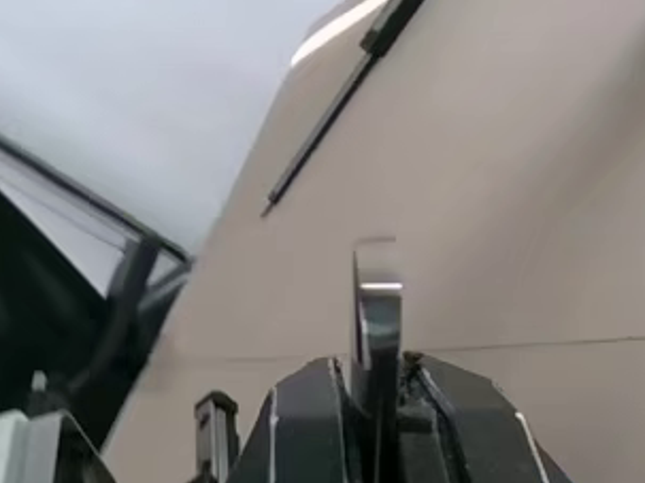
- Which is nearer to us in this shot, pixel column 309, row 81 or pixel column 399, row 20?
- Pixel column 399, row 20
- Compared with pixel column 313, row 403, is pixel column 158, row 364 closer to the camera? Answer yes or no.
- No
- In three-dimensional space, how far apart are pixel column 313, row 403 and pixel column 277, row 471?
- 1.0cm
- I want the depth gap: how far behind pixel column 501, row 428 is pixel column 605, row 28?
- 38.1cm
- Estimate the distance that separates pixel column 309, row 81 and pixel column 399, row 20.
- 14.1cm
